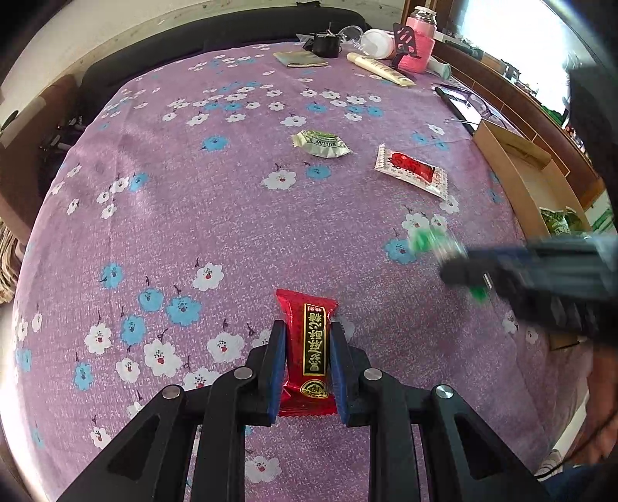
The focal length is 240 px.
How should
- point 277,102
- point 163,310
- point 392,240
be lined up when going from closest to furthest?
1. point 163,310
2. point 392,240
3. point 277,102

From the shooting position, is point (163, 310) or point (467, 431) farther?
point (163, 310)

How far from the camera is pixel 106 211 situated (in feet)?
0.516

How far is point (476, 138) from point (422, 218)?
21.7 centimetres

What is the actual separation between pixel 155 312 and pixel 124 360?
0.041 m

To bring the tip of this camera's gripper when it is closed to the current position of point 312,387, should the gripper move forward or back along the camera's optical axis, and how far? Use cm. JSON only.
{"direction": "back", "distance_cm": 2.9}

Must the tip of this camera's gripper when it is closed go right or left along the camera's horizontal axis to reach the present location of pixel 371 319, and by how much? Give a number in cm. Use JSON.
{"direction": "right", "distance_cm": 3.9}

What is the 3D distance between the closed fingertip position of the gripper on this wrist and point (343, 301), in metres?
0.027

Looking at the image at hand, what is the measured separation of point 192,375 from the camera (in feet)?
0.365

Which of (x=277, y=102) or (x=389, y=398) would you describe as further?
(x=277, y=102)

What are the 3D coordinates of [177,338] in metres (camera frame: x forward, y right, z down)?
(0.120, -0.076, 0.043)

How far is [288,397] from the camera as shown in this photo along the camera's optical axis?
0.329 ft

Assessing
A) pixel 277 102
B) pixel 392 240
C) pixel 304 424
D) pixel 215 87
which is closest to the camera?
pixel 304 424

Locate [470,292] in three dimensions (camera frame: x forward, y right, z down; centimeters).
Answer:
(14.3, 12.1, 2.0)

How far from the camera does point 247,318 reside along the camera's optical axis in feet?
0.424

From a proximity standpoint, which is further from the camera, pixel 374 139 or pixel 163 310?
pixel 374 139

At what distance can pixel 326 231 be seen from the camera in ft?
0.518

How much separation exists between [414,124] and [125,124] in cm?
40.0

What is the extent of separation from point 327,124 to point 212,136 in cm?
12.1

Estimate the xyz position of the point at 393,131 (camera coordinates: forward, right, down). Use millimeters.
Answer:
(223, 98, -151)

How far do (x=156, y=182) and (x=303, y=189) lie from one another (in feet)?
0.436

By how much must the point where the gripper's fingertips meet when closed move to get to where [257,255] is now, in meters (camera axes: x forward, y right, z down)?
(0.017, -0.030, -0.041)

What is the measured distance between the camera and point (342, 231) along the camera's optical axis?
0.521 feet

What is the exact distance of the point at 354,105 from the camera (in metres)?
0.244

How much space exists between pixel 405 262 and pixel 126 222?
22.0cm

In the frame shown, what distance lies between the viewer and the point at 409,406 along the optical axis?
0.211 ft

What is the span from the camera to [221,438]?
0.160ft
